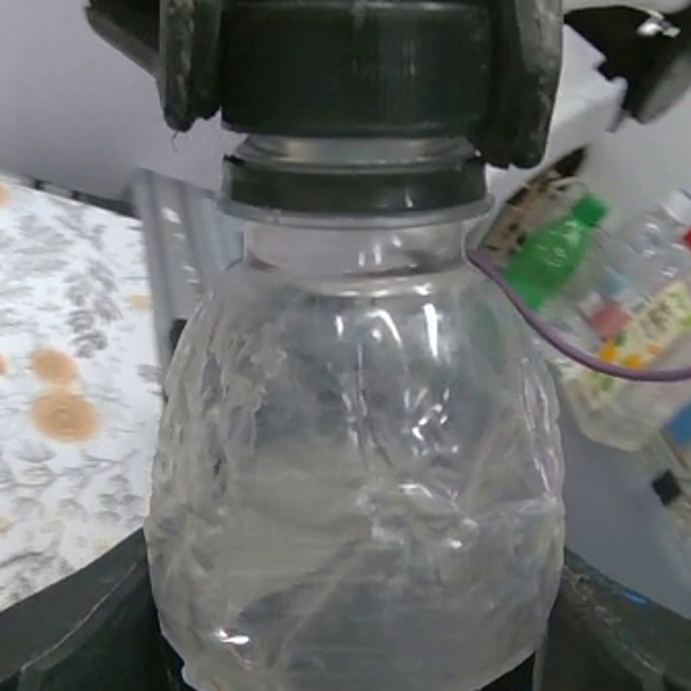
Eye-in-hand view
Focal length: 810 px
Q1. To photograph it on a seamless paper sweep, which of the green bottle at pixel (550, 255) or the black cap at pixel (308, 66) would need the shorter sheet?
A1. The black cap

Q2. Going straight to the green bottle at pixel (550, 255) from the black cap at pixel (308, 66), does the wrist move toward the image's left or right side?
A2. Right

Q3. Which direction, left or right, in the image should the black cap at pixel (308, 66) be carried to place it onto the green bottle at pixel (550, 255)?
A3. Right

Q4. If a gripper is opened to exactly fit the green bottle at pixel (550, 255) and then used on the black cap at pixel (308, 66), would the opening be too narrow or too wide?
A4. Too wide

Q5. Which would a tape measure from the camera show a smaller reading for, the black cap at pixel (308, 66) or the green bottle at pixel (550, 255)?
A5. The black cap

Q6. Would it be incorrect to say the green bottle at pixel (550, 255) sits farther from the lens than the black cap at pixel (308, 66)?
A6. No

